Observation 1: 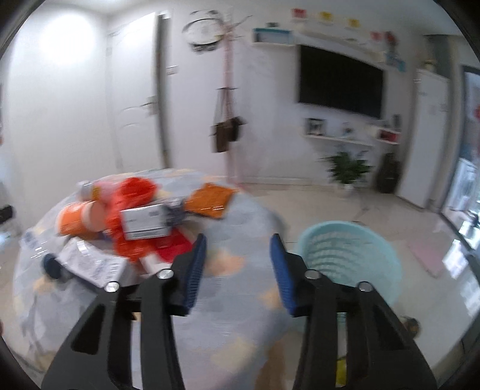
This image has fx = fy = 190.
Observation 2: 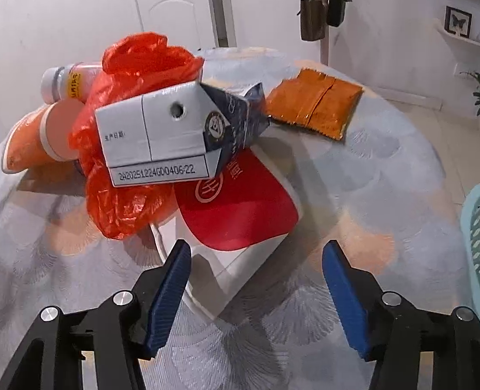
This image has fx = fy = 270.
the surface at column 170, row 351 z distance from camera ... 11 centimetres
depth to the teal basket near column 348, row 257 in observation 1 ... 42 centimetres
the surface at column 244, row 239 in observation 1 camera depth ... 28 centimetres
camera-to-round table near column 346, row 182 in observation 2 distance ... 17 centimetres
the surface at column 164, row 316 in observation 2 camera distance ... 8 centimetres
